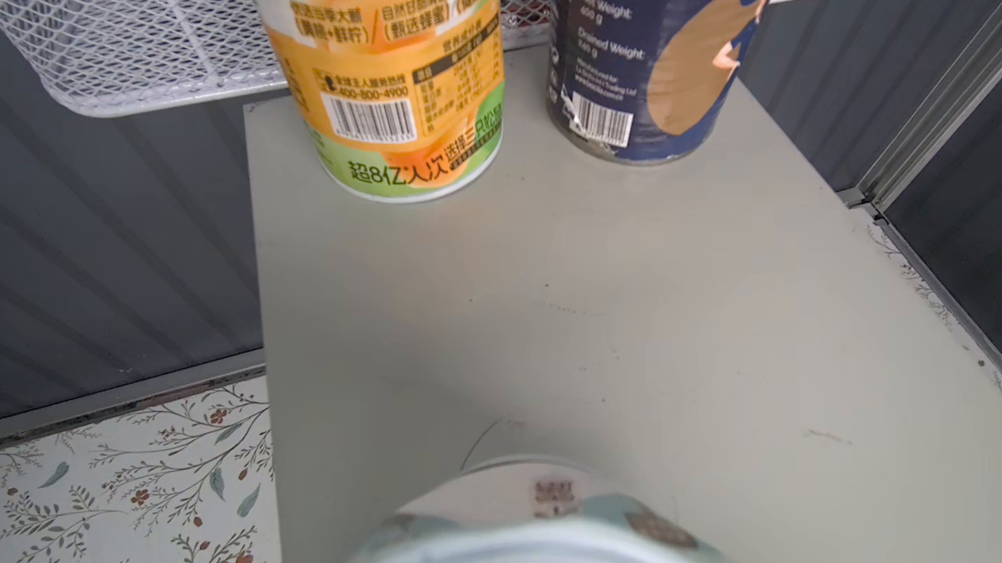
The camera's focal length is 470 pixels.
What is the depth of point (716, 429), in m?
0.136
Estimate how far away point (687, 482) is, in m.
0.129
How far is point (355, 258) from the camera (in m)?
0.162
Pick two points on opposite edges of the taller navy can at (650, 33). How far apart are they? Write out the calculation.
True span: about 6.7 cm
Opposite edges: (552, 28), (751, 40)
Span in pixels = sqrt((751 - 552)^2 + (40 - 28)^2) = 199 px
